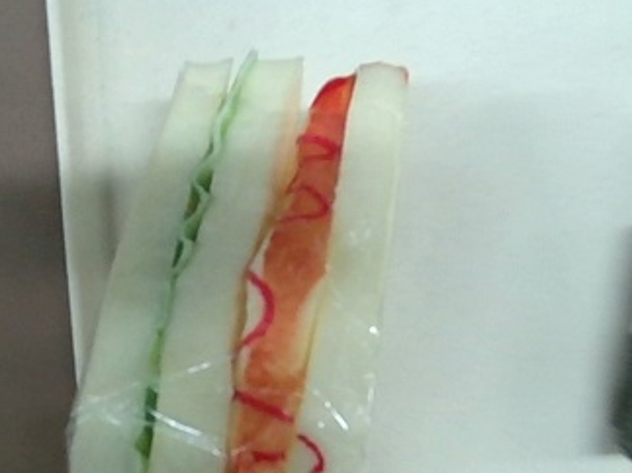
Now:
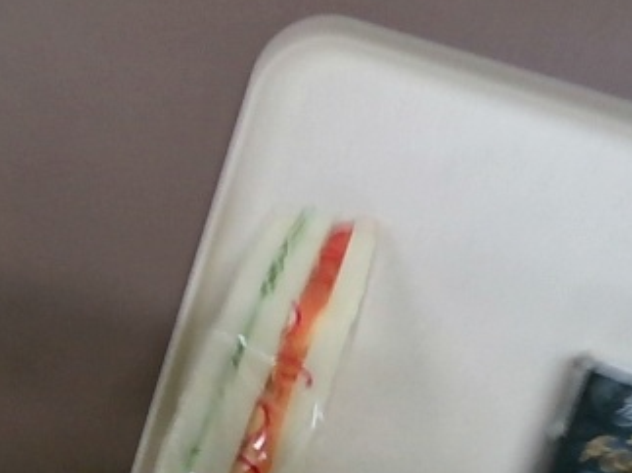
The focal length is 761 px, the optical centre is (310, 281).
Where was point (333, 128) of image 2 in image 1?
out of view
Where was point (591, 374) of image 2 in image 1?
out of view
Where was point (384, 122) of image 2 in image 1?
out of view
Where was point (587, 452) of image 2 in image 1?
out of view
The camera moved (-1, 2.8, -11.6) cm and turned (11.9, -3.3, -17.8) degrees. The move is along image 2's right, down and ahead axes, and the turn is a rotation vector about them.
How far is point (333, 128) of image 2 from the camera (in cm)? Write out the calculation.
Match in image 1: out of view, so can't triangulate
Depth ≈ 33.4 cm
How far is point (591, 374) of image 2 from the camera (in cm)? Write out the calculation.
Match in image 1: out of view, so can't triangulate
Depth ≈ 30.6 cm
